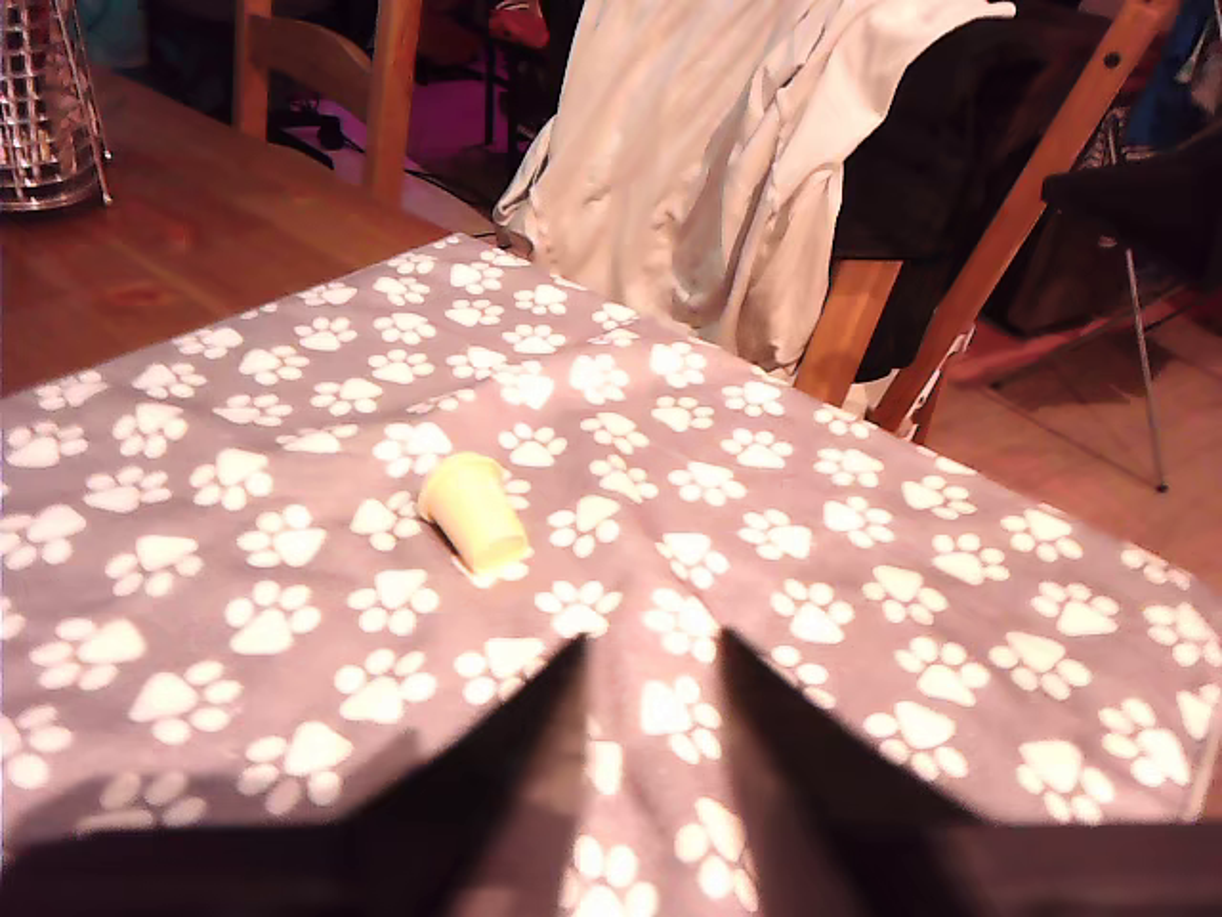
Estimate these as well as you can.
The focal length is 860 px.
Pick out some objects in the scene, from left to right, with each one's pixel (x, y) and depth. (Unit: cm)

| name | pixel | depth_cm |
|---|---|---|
| metal wire basket | [54, 153] | 53.1 |
| paw print cloth | [270, 564] | 33.1 |
| wooden chair | [379, 90] | 80.9 |
| yellow cup | [464, 495] | 33.5 |
| beige jacket | [688, 169] | 65.4 |
| wooden chair | [860, 291] | 57.9 |

